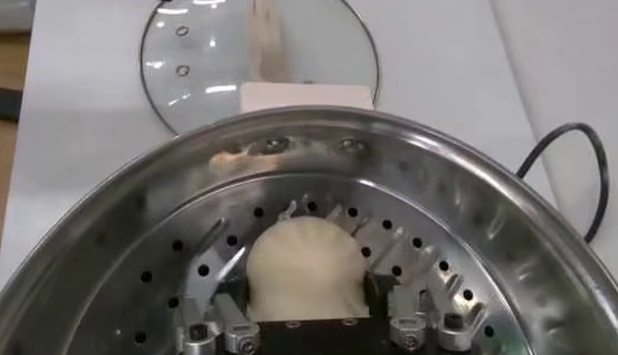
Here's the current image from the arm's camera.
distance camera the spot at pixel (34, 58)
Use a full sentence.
Seen from the camera, the spot at pixel (34, 58) lies at a depth of 42.2 cm.
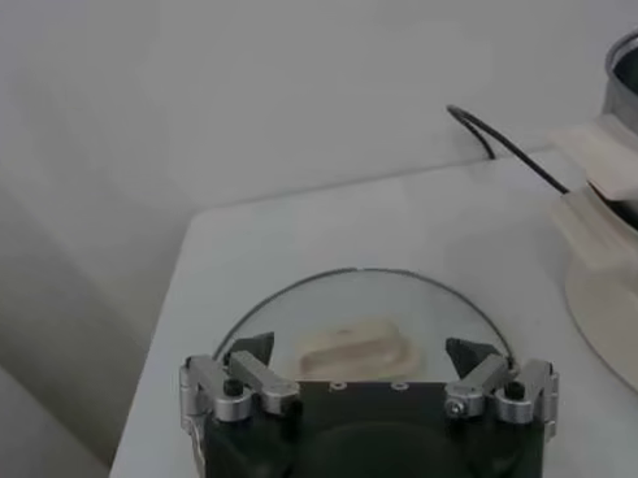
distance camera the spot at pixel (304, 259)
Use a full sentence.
Seen from the camera, the spot at pixel (304, 259) lies at a depth of 50.4 cm.
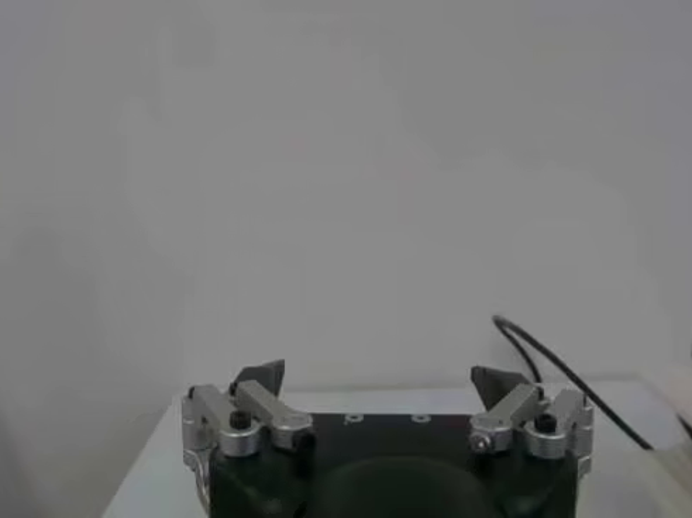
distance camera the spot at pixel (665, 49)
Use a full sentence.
Seen from the camera, the spot at pixel (665, 49) lies at a depth of 45.9 cm.
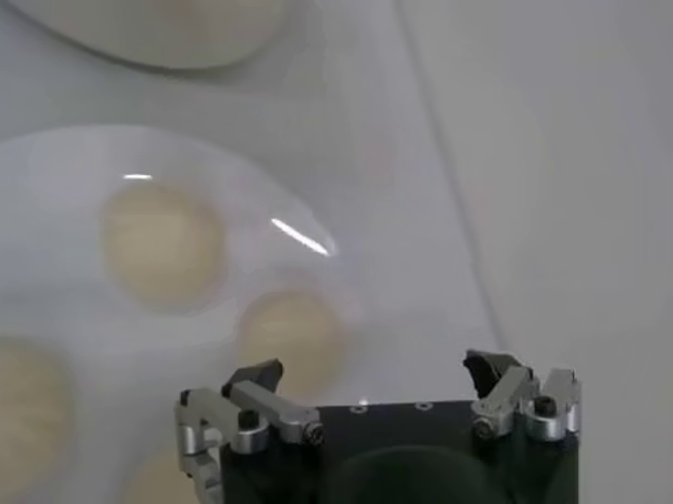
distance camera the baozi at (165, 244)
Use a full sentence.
Seen from the camera, the baozi at (165, 244) lies at a depth of 32.6 cm.
